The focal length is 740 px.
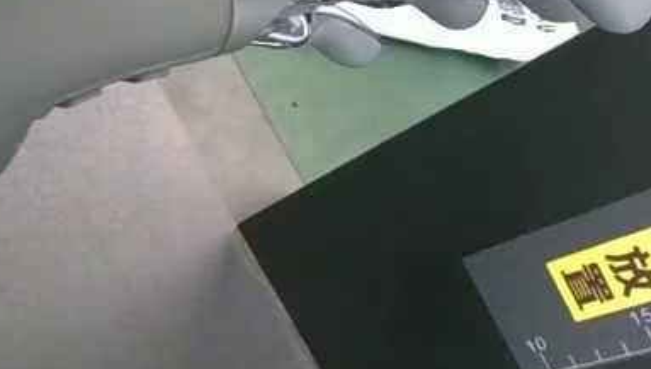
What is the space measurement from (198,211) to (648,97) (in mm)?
156

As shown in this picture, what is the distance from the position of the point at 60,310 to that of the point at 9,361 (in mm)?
19

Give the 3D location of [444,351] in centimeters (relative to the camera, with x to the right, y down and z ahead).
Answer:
(3.8, 5.3, 22.9)

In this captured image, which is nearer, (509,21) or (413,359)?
(413,359)

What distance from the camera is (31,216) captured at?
222 millimetres

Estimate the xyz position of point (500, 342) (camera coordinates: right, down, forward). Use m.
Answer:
(0.053, 0.048, 0.214)

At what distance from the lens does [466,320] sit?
0.722ft

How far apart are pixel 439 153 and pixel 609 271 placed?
0.058m

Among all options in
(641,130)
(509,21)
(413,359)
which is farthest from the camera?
(509,21)

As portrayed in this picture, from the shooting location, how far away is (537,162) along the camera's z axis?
189 mm

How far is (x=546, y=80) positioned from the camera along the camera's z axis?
18.1 centimetres

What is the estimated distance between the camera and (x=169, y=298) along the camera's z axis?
24.1 cm

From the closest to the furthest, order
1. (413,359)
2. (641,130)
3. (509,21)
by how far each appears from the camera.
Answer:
(641,130) < (413,359) < (509,21)

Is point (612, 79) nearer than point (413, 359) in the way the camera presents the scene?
Yes

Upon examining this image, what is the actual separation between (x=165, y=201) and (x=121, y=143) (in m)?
0.023

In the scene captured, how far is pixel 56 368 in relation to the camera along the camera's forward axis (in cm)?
21.1

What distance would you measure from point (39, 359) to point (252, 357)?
6.8 centimetres

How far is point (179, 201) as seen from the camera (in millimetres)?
258

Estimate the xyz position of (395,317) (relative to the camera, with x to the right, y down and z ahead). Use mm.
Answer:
(23, 43, 238)

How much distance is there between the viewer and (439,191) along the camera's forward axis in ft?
0.695

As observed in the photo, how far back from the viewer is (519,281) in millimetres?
204

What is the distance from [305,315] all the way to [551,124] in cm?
12.0
